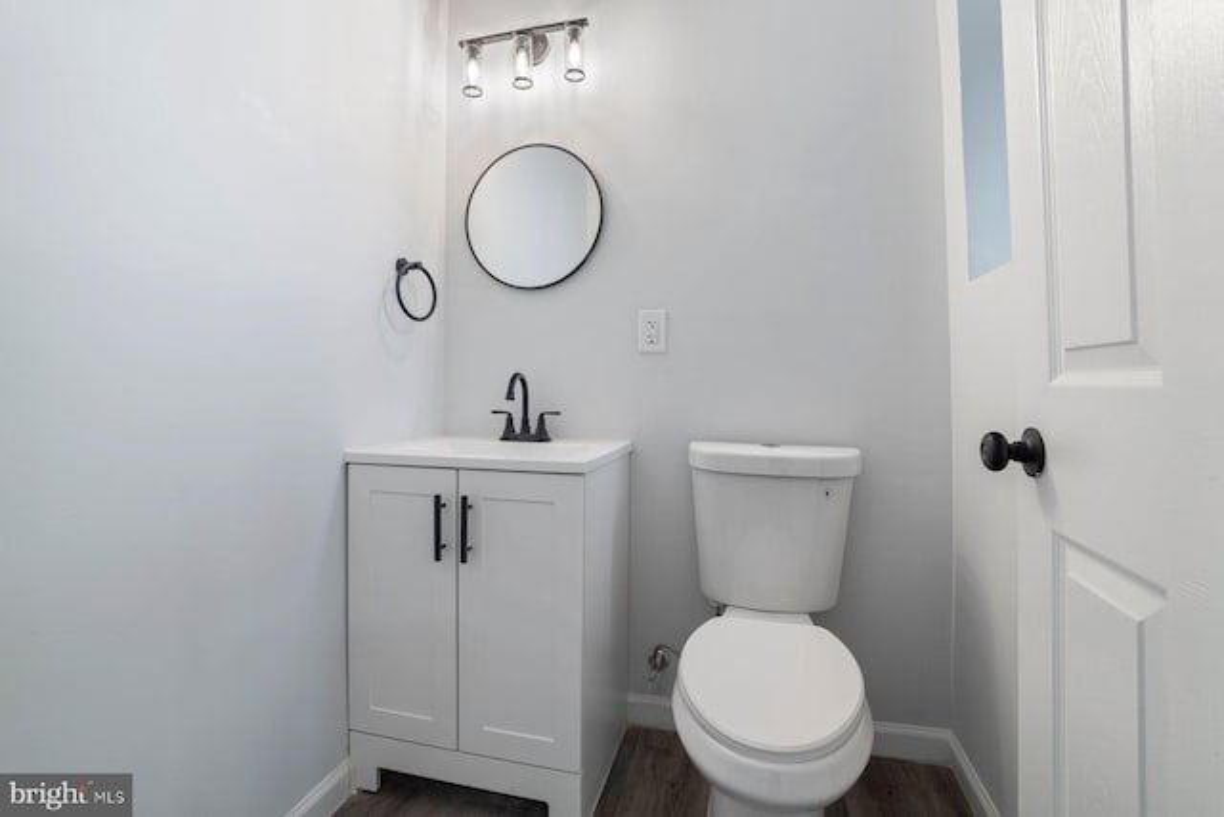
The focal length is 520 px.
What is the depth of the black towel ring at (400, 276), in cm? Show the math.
Opposite edges: (416, 260), (416, 322)
Physical size ≈ 17.8 cm
Size in the image = 322 − 260 = 62 px
Depth = focal length × physical size ÷ size in the image = 520 × 17.8 ÷ 62 = 149.3 cm
